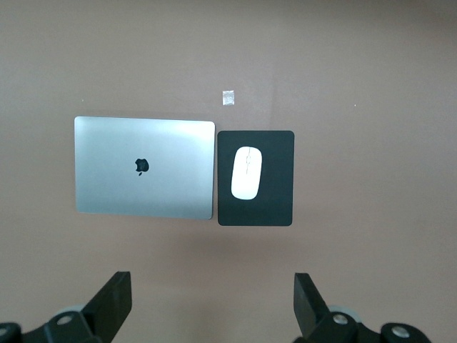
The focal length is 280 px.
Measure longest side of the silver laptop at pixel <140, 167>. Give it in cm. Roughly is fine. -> 31 centimetres.
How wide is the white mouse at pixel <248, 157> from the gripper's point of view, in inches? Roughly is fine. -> I'd put it at 2 inches.
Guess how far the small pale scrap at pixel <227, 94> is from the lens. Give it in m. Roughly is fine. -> Close to 0.58 metres.
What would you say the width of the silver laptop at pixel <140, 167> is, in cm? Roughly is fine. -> That'd be about 21 centimetres.
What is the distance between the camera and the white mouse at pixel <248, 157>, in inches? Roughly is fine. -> The depth is 23 inches.
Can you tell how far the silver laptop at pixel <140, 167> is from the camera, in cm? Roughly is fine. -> It's roughly 60 centimetres from the lens.
